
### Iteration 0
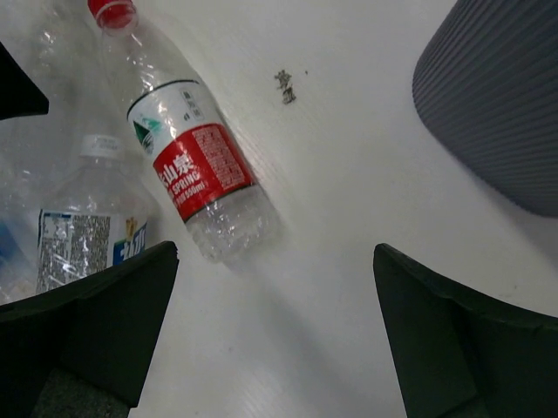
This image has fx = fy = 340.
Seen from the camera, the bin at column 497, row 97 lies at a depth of 19.0 centimetres.
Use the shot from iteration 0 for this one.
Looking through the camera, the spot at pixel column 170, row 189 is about 24.3 centimetres away.
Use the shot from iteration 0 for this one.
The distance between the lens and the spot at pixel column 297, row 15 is 29.8 centimetres.

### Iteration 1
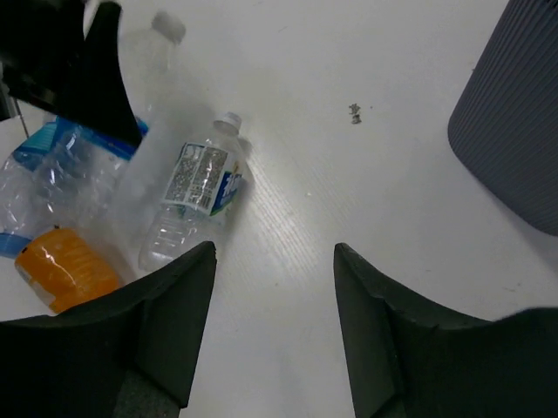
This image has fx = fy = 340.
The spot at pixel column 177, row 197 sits 33.5 centimetres from the camera.
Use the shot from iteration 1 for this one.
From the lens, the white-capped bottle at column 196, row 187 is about 33.9 centimetres away.
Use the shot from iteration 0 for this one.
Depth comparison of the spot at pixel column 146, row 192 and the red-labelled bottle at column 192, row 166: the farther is the spot at pixel column 146, row 192.
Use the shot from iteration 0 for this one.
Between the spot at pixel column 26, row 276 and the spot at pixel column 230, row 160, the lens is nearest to the spot at pixel column 230, row 160.
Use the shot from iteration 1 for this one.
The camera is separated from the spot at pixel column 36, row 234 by 39.8 centimetres.
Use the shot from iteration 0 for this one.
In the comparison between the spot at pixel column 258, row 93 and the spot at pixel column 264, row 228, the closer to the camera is the spot at pixel column 264, row 228.
